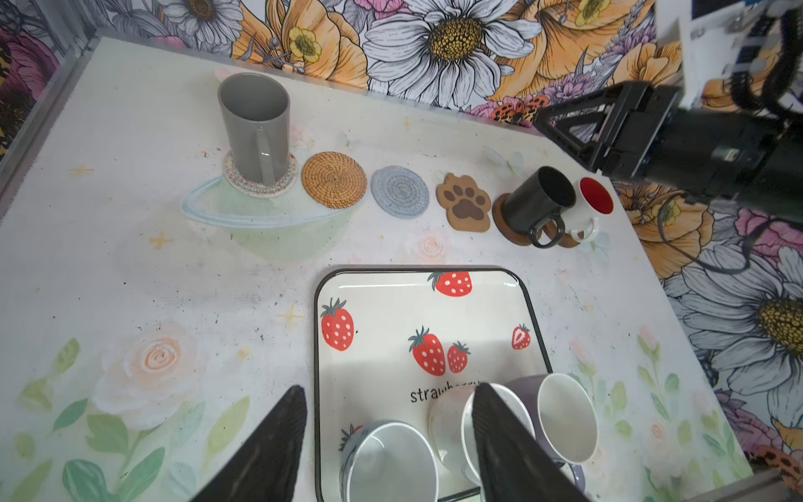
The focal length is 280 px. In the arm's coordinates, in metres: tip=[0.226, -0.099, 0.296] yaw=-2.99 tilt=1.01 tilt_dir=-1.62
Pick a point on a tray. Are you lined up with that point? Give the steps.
Tray: at (372, 382)
Where the gripper would land if lowered straight down: (314, 410)
Gap right in the image ≈ 0.068 m
Gap up in the image ≈ 0.028 m
Image right, in the arm's axes = (cos(yaw), sin(yaw)) = (cos(-2.99), sin(-2.99)) = (-0.989, -0.151)
Image up, in the arm's axes = (-sin(yaw), cos(yaw)) = (0.151, -0.989)
Move = gap right × image right + gap up × image up = 0.068 × (-0.989, -0.151) + 0.028 × (0.151, -0.989) = (-0.063, -0.038) m
Goal = tip + move = (0.226, -0.099) + (-0.063, -0.038) = (0.163, -0.137) m
Distance to move = √((-0.063)² + (-0.038)²) = 0.074 m
Lined up (within 0.02 m)? 0.074 ≥ 0.02, so no
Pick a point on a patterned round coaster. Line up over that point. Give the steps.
Patterned round coaster: at (400, 190)
Where the gripper would land if lowered straight down: (314, 410)
Gap right in the image ≈ 0.109 m
Gap up in the image ≈ 0.320 m
Image right, in the arm's axes = (cos(yaw), sin(yaw)) = (cos(-2.99), sin(-2.99)) = (-0.989, -0.151)
Image up, in the arm's axes = (-sin(yaw), cos(yaw)) = (0.151, -0.989)
Move = gap right × image right + gap up × image up = 0.109 × (-0.989, -0.151) + 0.320 × (0.151, -0.989) = (-0.059, -0.333) m
Goal = tip + move = (0.226, -0.099) + (-0.059, -0.333) = (0.167, -0.432) m
Distance to move = √((-0.059)² + (-0.333)²) = 0.338 m
Already lined up (within 0.02 m)? 0.338 ≥ 0.02, so no
